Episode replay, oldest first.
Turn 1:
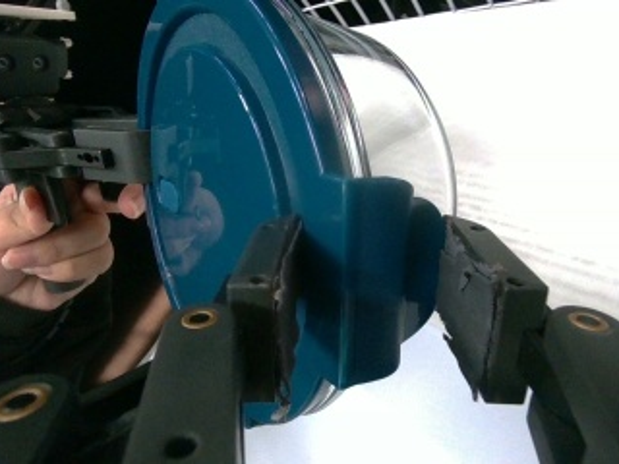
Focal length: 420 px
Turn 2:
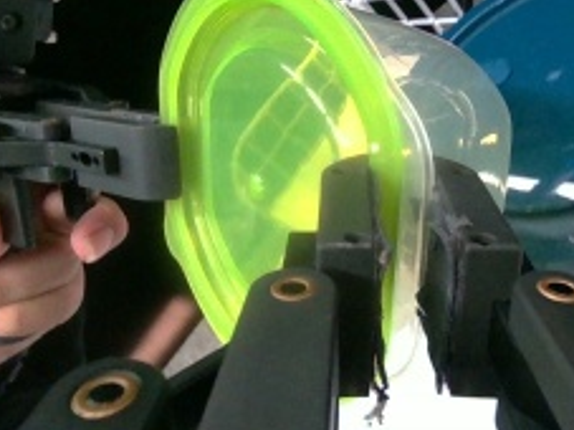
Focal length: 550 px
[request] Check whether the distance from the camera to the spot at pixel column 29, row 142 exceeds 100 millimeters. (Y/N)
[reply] Y.
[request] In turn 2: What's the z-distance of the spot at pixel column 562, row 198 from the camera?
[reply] 159 millimeters.
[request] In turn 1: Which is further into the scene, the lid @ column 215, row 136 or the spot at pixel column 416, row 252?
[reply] The lid @ column 215, row 136.
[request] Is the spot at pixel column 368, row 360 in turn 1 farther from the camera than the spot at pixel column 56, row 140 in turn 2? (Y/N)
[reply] N.
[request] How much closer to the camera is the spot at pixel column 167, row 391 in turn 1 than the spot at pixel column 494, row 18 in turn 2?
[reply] 173 millimeters.
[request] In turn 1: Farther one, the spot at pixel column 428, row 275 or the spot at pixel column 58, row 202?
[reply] The spot at pixel column 58, row 202.
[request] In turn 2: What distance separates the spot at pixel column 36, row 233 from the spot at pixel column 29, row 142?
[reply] 65 millimeters.
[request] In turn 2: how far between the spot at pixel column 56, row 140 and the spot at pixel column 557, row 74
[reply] 173 millimeters.
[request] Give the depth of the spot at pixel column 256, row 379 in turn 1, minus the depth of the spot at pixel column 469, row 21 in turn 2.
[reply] -165 millimeters.
